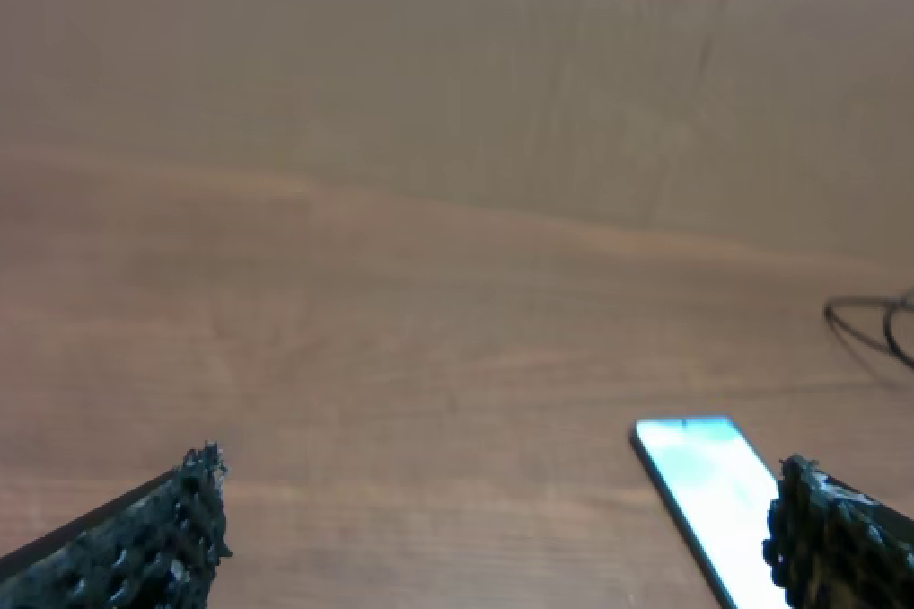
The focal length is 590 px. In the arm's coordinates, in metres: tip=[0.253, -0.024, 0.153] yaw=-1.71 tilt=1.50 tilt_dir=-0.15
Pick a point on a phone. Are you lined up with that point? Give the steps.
Phone: pixel (713, 480)
Going straight down, the gripper lands: below the picture
Gap right in the picture ≈ 0.158 m
Gap up in the picture ≈ 0.168 m
Picture right, in the arm's axes = (cos(yaw), sin(yaw)) = (cos(-1.71), sin(-1.71)) = (-0.139, -0.990)
Picture up, in the arm's axes = (-sin(yaw), cos(yaw)) = (0.990, -0.139)
Move = gap right × picture right + gap up × picture up = 0.158 × (-0.139, -0.990) + 0.168 × (0.990, -0.139) = (0.144, -0.180) m
New position = tip + move = (0.253, -0.024) + (0.144, -0.180) = (0.397, -0.204) m
Length of the move = √(0.144² + (-0.180)²) = 0.231 m
Lined up (within 0.02 m)? 0.231 ≥ 0.02, so no
